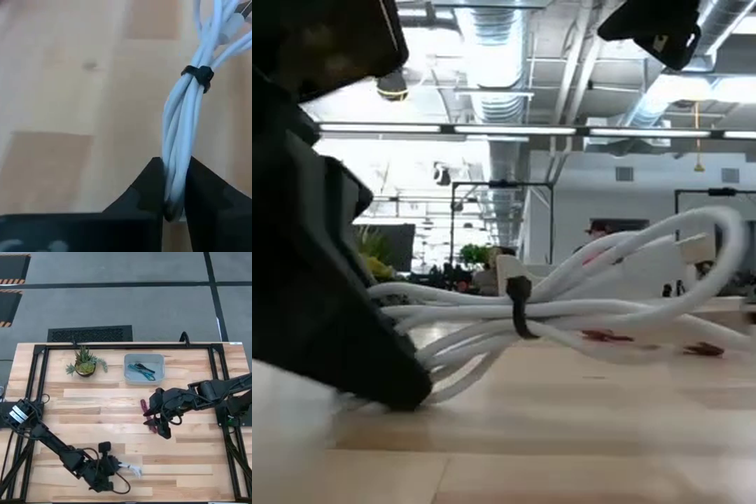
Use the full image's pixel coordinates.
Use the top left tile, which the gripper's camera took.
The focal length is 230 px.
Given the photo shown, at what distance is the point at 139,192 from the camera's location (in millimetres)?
69

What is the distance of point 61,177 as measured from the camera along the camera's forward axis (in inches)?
4.51

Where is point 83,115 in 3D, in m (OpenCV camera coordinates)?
(-0.023, -0.006, 0.129)

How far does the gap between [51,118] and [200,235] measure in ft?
0.320

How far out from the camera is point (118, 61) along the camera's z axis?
143mm

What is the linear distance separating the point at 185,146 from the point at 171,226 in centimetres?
3.5

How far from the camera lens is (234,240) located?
50mm

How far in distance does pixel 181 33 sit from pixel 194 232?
0.118m

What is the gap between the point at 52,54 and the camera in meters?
0.155

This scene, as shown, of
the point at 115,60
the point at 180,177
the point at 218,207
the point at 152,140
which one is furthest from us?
the point at 115,60

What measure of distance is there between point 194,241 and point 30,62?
143 millimetres

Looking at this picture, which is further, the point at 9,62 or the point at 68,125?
the point at 9,62

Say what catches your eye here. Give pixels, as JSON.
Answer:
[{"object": "black tie", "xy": [198, 72]}]

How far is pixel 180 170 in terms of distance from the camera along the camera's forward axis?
8.7 cm

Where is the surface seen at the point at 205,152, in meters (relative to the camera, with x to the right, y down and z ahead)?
(0.039, 0.013, 0.107)

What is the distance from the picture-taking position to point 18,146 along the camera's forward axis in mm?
128

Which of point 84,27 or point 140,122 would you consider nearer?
point 140,122

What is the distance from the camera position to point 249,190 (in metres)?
0.095
